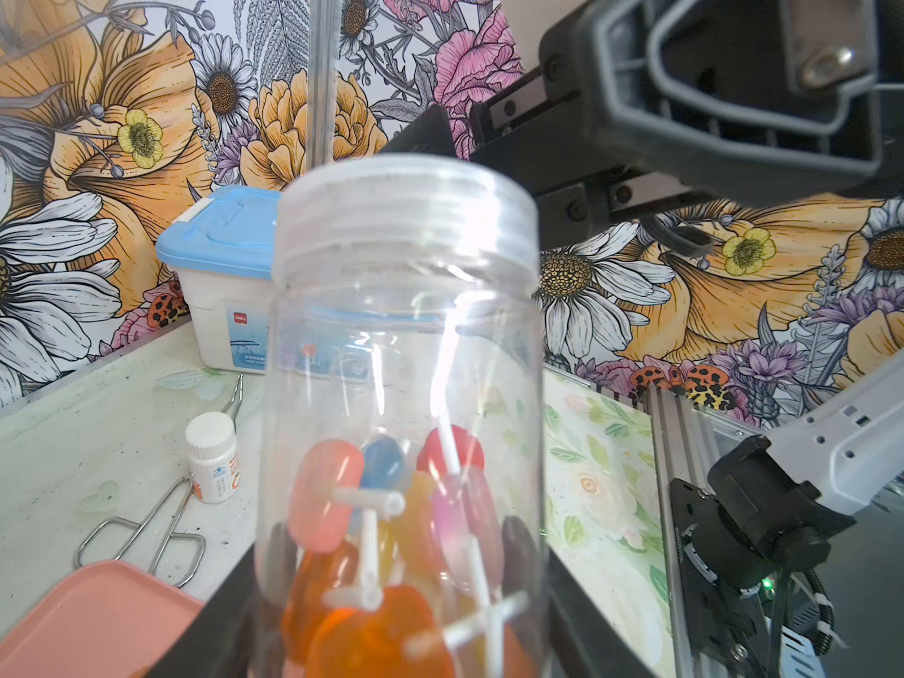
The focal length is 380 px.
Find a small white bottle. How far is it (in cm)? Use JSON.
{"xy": [211, 429], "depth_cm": 36.1}
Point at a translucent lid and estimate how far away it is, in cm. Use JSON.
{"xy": [403, 199], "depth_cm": 5.7}
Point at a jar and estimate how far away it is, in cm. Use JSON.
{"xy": [403, 552], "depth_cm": 5.3}
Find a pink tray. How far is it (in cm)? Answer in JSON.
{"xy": [109, 620], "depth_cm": 30.0}
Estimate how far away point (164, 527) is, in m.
0.364
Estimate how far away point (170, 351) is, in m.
0.556
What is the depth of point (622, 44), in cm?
6.0
